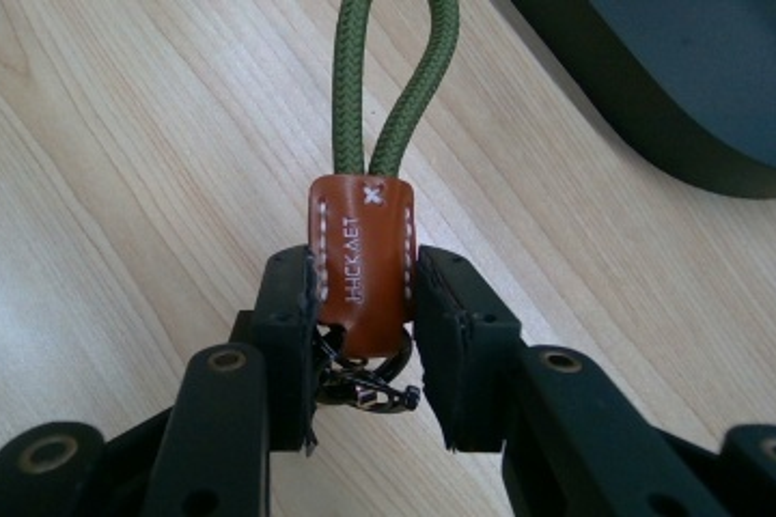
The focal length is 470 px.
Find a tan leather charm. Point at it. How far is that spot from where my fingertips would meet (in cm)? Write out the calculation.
Where the fingertips would meet: at (361, 285), depth ≈ 11.2 cm
Tan leather charm: at (361, 205), depth ≈ 9.9 cm
Ahead = object depth - fingertip depth = 9.9 - 11.2 = -1.3 cm
Right of the fingertips ≈ -0.1 cm
Down from the fingertips ≈ -1.8 cm
Straight-line distance = sqrt(ahead^2 + right^2 + down^2) = sqrt((-1.3)^2 + (-0.1)^2 + (-1.8)^2) = 2.2 cm
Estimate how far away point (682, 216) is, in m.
0.19
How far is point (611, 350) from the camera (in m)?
0.18
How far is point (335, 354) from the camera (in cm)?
9.5
